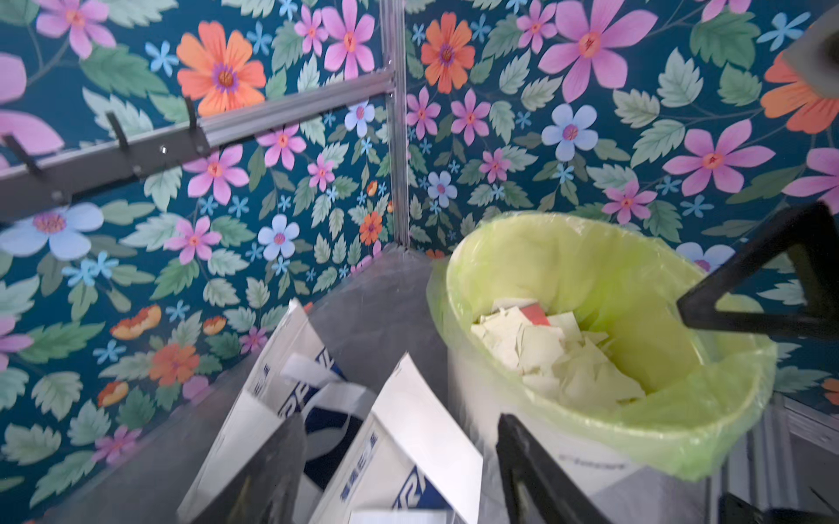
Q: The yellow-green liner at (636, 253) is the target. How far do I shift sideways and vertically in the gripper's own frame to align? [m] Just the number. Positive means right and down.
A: [0.267, 0.055]
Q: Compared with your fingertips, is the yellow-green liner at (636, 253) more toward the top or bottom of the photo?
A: top
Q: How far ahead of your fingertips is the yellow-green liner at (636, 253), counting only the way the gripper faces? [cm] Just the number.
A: 24.5
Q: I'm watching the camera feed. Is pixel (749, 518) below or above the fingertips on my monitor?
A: below
